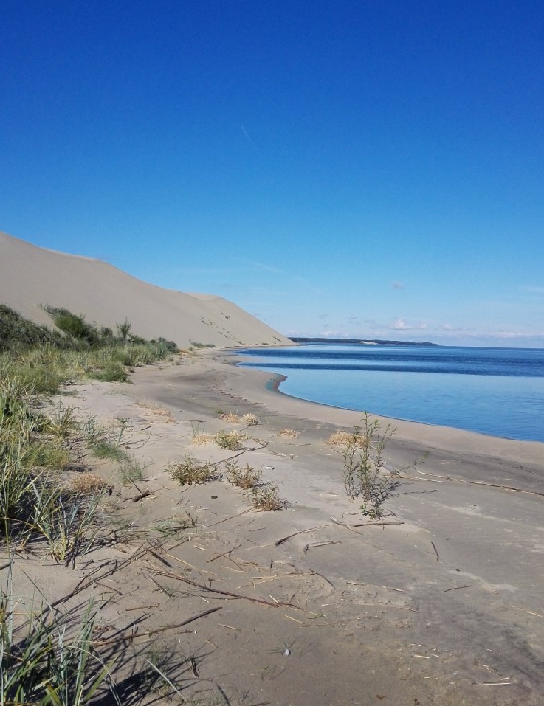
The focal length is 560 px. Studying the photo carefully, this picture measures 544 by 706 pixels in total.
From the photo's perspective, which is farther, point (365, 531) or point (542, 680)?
point (365, 531)

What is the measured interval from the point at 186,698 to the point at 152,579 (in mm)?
1158

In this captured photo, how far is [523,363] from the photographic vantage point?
2082 inches

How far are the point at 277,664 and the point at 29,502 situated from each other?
7.85ft

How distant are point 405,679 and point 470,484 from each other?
4.49 m

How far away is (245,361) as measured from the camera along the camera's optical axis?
39.5 m

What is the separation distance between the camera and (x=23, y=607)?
121 inches

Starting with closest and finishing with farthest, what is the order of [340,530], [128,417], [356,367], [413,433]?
[340,530] < [128,417] < [413,433] < [356,367]

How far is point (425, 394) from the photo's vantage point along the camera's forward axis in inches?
790

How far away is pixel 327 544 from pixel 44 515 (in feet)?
6.92

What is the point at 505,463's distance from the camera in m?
8.64

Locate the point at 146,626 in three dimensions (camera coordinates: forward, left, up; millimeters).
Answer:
(3081, 675, -1472)

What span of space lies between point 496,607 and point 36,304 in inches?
1715

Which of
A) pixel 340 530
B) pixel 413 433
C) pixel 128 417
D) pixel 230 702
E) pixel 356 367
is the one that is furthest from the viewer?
pixel 356 367

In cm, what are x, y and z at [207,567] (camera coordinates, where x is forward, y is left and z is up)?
(394, 45, -148)

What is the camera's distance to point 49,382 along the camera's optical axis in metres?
11.0

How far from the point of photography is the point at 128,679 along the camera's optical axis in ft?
8.55

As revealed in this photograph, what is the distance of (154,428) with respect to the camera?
333 inches

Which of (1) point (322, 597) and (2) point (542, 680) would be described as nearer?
(2) point (542, 680)

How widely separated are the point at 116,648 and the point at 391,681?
136 centimetres

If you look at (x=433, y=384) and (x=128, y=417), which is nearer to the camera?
(x=128, y=417)

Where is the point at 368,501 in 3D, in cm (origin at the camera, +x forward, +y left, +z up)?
(558, -95, -146)

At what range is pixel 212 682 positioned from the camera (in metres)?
2.69
